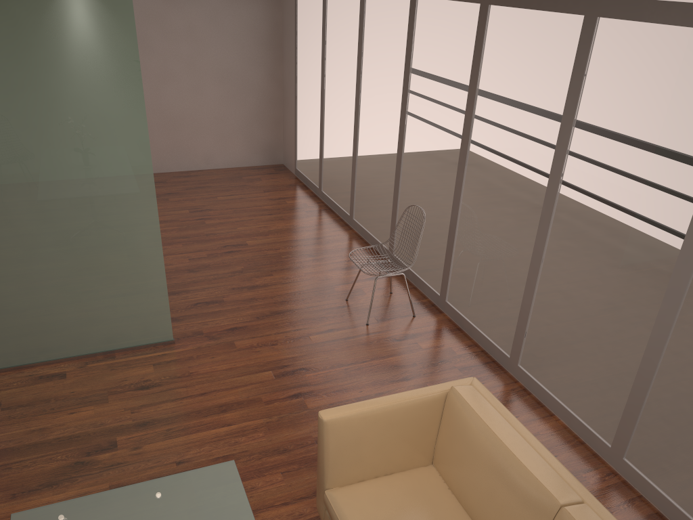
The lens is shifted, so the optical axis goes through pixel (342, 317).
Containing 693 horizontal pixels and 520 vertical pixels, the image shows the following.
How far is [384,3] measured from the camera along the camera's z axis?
17.5ft

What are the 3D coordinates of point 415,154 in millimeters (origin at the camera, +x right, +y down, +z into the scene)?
(643, -1441, 5252)

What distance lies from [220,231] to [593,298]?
426 centimetres

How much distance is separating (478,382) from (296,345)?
6.50ft

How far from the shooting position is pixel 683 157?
2.87 metres

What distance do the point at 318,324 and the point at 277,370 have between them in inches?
28.8

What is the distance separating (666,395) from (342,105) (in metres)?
4.67

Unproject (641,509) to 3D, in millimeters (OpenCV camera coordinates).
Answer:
(1684, 1078, 3365)

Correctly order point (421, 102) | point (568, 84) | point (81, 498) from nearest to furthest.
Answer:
point (81, 498) < point (568, 84) < point (421, 102)

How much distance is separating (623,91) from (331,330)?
2.69m

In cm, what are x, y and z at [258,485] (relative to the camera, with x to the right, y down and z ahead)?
(-47, 95, 340)

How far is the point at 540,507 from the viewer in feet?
7.70

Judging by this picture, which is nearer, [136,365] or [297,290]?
[136,365]

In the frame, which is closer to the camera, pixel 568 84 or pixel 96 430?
pixel 568 84

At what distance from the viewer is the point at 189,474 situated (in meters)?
2.69

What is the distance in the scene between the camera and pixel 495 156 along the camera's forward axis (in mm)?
4208

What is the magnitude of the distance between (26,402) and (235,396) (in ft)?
4.49

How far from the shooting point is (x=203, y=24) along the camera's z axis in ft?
25.2

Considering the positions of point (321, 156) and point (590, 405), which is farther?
point (321, 156)

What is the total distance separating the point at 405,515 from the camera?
2718 millimetres

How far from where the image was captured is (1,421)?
3.78m

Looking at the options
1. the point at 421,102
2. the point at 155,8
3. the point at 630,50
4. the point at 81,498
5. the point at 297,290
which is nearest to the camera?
the point at 81,498

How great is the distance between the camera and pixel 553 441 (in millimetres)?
3828
